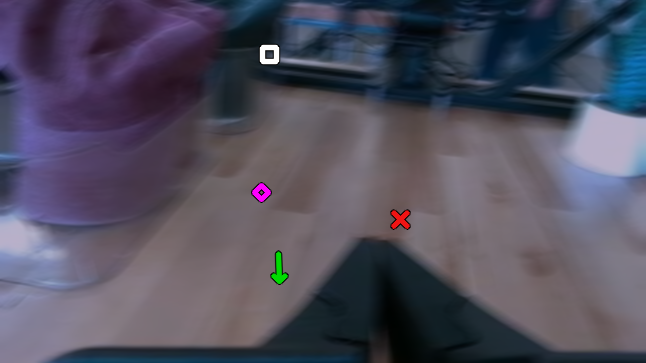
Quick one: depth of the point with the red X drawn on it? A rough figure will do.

41 centimetres

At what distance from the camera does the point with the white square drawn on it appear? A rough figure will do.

67 centimetres

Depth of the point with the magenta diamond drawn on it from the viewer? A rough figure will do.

45 centimetres

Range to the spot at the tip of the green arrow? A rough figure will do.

34 centimetres

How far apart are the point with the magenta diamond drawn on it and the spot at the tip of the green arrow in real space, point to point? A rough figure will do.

13 centimetres

